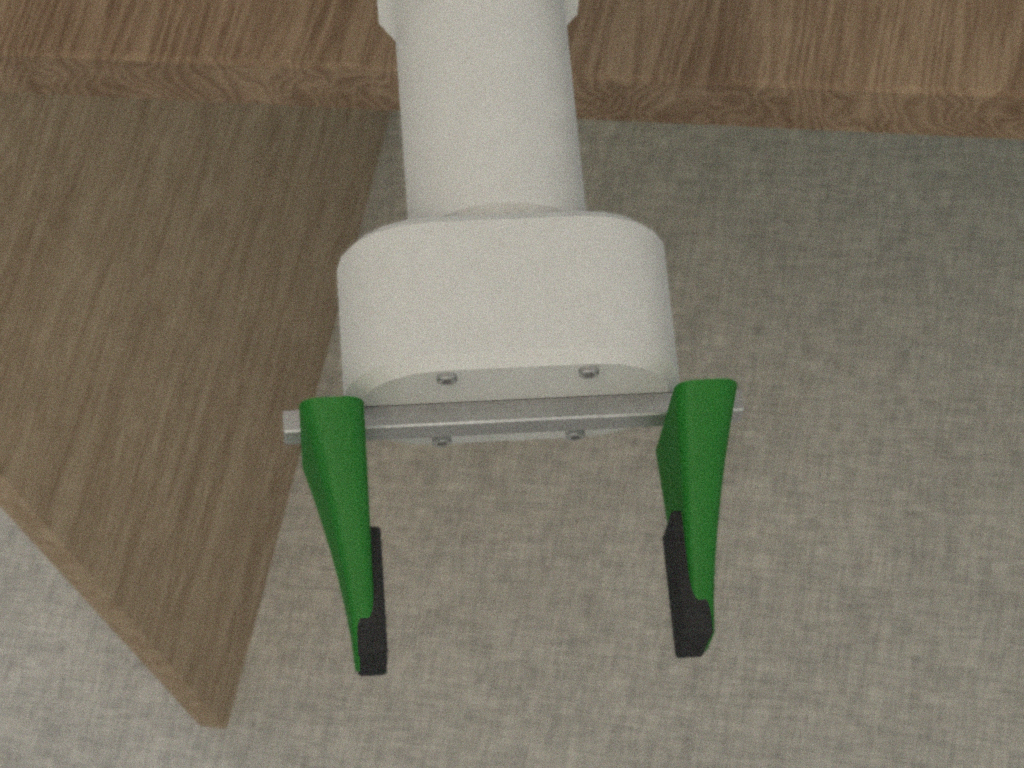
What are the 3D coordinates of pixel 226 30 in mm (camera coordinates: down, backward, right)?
(-134, -903, -108)

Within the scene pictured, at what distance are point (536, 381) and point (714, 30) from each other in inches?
12.42

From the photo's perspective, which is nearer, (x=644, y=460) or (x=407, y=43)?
(x=407, y=43)

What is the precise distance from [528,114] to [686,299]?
112.0cm

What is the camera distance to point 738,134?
5.800 ft

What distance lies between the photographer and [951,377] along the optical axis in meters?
1.634

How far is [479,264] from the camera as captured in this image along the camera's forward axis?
22.54 inches

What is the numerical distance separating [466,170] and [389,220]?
1214mm

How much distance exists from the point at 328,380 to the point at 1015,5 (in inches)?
38.13

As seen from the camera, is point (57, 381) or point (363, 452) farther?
point (57, 381)

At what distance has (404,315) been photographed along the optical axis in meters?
0.567

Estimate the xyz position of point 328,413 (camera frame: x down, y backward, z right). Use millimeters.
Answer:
(7, -557, -43)

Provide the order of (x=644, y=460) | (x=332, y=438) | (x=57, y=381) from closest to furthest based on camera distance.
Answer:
(x=332, y=438) → (x=57, y=381) → (x=644, y=460)

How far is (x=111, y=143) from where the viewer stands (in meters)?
1.386

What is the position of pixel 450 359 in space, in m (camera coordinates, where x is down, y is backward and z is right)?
(-0.006, -0.563, -0.015)

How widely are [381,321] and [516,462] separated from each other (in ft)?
3.634

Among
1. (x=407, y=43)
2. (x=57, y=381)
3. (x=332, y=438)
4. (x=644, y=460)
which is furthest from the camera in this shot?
(x=644, y=460)

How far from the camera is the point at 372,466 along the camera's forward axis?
169.7cm

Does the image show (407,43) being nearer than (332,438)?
No

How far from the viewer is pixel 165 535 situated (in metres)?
1.501

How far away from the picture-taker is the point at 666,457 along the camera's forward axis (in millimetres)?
586

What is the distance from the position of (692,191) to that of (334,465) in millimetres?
1220

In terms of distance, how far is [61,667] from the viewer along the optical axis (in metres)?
1.673
